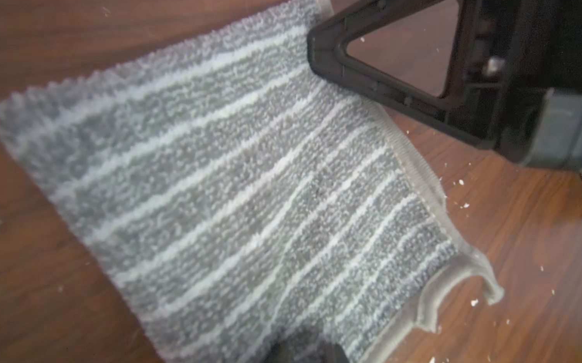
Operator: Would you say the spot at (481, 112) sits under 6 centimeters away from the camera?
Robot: no
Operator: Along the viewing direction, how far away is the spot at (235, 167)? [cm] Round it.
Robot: 10 centimeters
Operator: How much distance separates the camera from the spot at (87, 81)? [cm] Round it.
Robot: 8 centimeters
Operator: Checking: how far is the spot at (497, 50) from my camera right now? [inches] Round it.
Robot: 4 inches
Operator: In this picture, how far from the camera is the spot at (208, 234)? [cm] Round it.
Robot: 9 centimeters
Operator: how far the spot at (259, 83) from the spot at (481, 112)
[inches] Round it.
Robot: 3 inches
